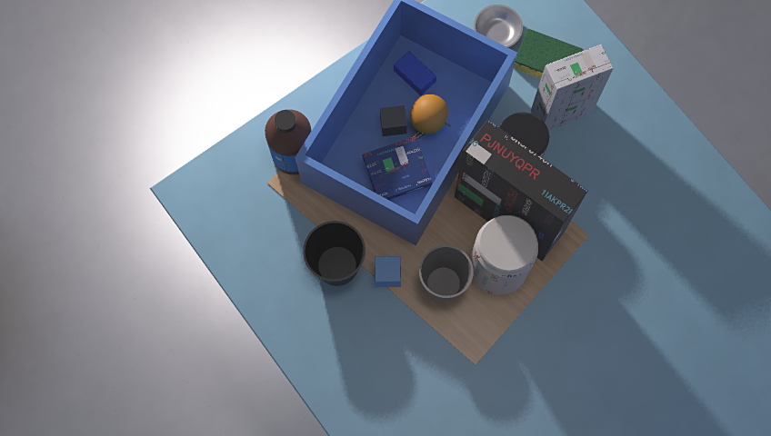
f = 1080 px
<question>Work out how far the bottle at (286,138) is from the camera's viewpoint. (in centimeters)</question>
<answer>Roughly 154 cm.</answer>
<question>Report the depth value at the jar at (504,254). (in centimeters)</question>
<answer>Roughly 147 cm.</answer>
<question>How far from the camera would you say the box at (516,185) is? (in centimeters)</question>
<answer>Roughly 143 cm.</answer>
